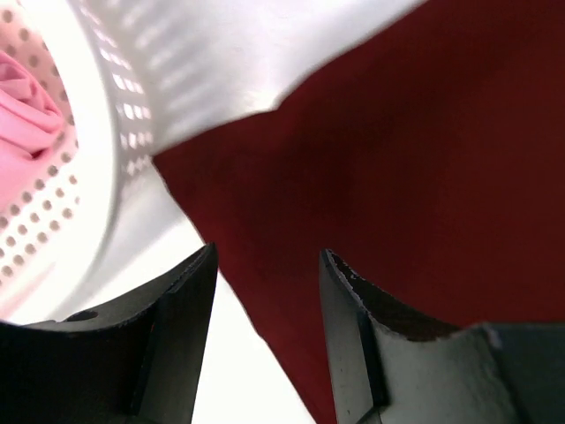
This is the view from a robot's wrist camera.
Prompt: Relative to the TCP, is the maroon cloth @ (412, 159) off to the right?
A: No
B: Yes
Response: B

